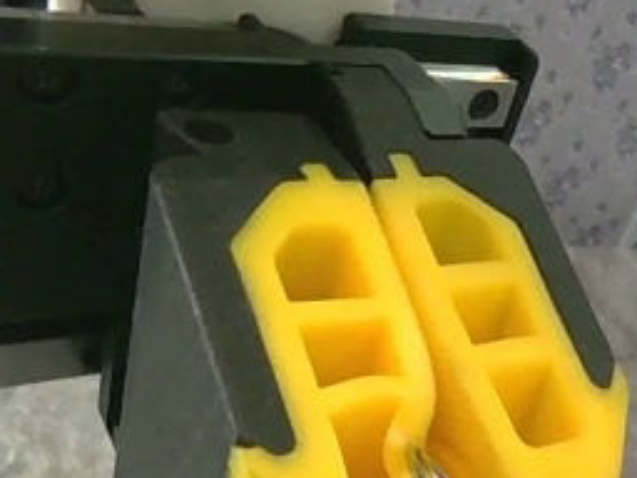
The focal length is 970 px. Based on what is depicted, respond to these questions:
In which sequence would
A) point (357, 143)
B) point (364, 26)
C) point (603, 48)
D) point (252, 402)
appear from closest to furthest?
point (252, 402), point (357, 143), point (364, 26), point (603, 48)

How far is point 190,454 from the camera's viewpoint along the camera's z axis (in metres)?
0.11

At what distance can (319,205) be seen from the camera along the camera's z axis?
117mm

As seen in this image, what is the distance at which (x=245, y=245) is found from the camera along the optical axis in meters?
0.11

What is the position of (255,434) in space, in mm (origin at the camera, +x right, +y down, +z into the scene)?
(-6, 20, 98)

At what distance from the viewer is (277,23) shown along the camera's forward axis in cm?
15.5

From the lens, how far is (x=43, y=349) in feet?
0.51

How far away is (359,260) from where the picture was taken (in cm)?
11.5

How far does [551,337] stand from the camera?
0.12m

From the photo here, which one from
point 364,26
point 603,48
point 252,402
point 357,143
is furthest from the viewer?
point 603,48

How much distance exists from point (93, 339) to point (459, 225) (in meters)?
0.06

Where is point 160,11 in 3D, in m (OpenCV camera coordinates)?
(-0.022, -0.032, 0.146)

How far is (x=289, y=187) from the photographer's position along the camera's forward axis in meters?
0.12

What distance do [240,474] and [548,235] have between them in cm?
5.6

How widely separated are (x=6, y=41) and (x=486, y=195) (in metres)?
0.06

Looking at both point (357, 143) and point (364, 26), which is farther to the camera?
point (364, 26)

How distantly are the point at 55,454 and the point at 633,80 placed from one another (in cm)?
61.2

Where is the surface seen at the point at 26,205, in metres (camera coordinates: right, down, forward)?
(-0.036, -0.004, 0.131)

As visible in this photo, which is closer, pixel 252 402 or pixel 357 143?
pixel 252 402

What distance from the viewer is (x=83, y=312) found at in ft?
0.48

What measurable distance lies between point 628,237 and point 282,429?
3.153ft

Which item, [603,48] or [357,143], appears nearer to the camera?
[357,143]

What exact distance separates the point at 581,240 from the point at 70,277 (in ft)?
2.97
